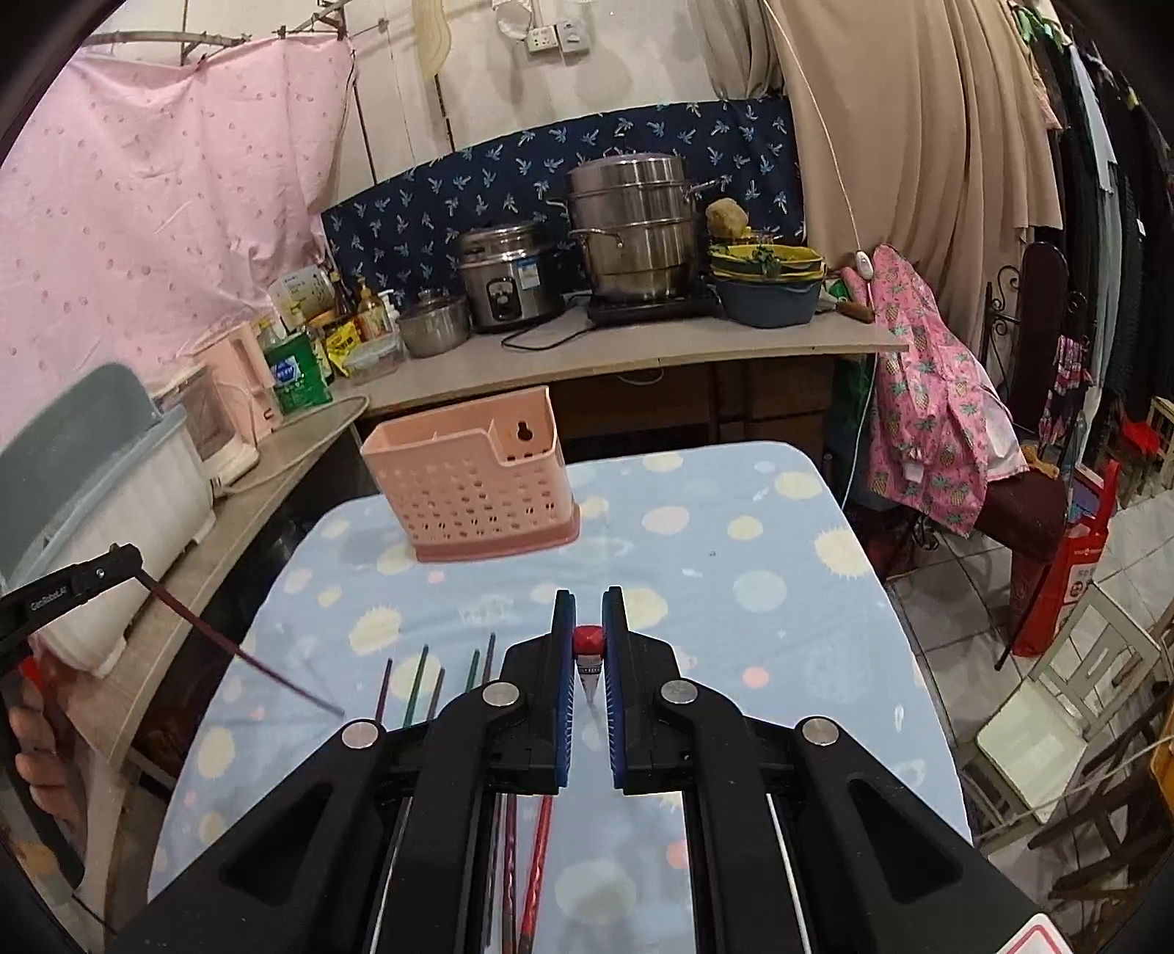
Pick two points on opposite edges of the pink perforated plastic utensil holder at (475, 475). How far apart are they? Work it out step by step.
Real size ≈ 15.9 cm
Opposite edges: (452, 405), (487, 557)
Apparent size = √((487 − 452)² + (557 − 405)²) = 156 px
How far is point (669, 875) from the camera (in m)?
0.20
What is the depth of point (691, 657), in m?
0.32
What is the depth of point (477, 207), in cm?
108.9
